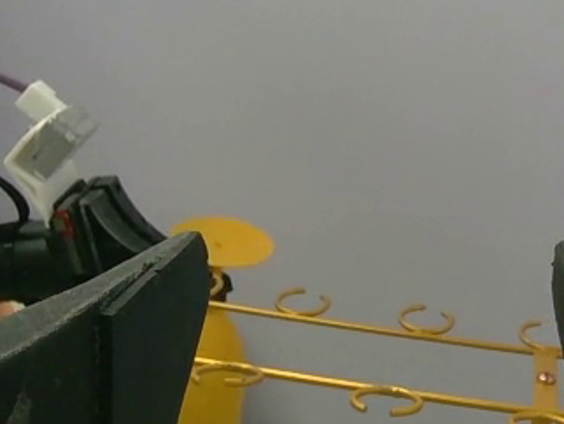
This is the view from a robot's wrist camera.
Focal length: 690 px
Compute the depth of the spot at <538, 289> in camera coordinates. 0.699 metres
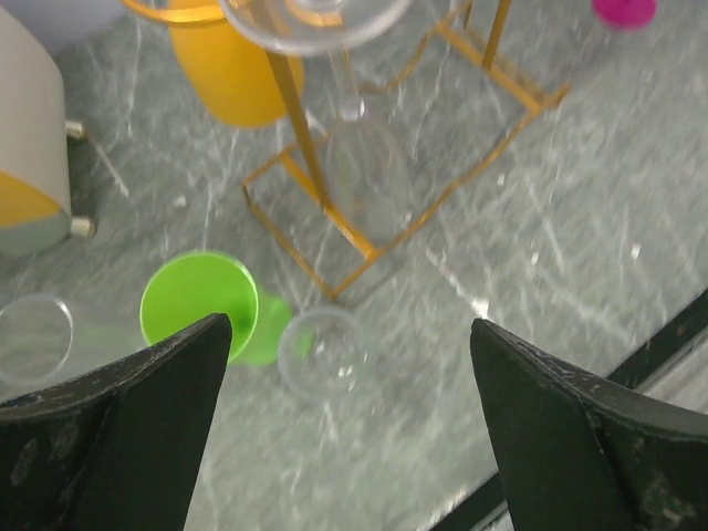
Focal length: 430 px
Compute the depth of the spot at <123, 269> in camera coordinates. 0.481 metres
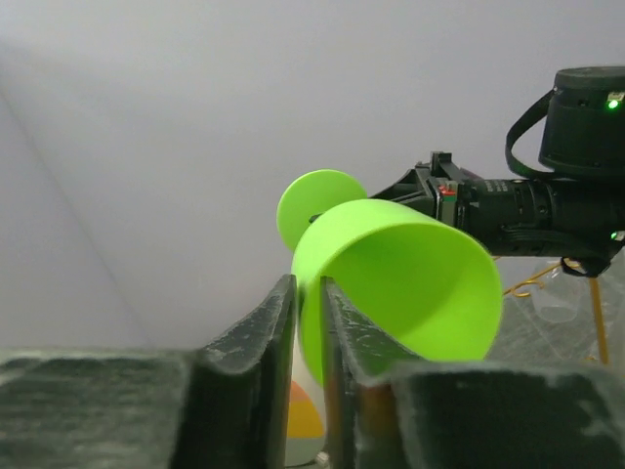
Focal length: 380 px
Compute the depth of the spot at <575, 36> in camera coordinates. 0.778 metres
